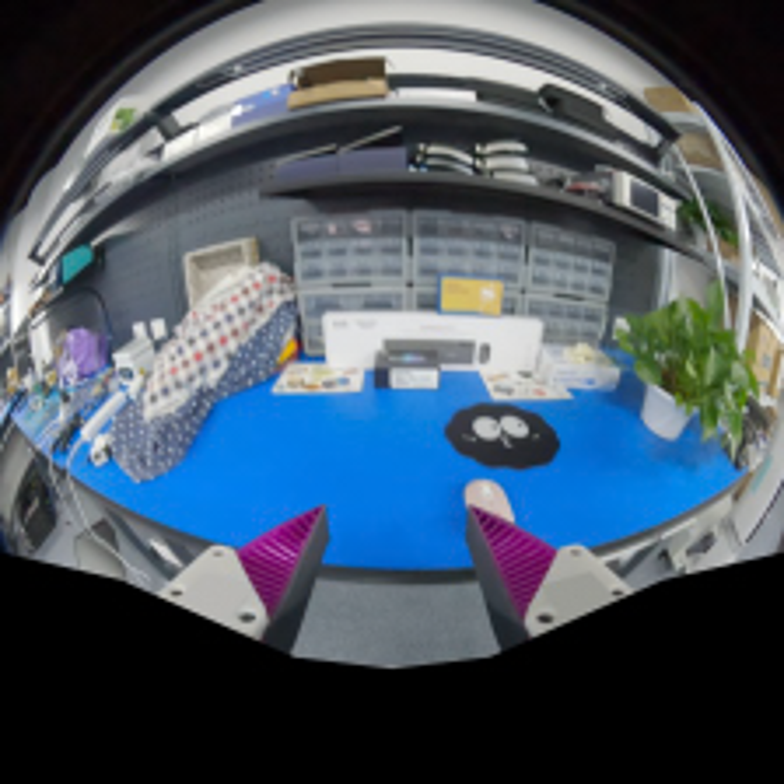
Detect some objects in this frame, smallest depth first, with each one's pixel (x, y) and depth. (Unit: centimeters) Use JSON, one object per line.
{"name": "beige computer mouse", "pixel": [484, 495], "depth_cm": 38.4}
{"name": "checkered fabric cloth", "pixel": [229, 316], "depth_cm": 64.3}
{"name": "clear plastic drawer cabinet", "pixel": [572, 264], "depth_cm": 65.6}
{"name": "small black box", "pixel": [414, 369], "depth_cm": 66.1}
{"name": "yellow card", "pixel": [456, 292], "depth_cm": 66.1}
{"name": "sticker sheet", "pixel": [502, 383], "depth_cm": 70.3}
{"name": "sticker sheet", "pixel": [299, 379], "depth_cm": 73.2}
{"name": "beige storage basket", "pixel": [204, 267], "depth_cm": 84.2}

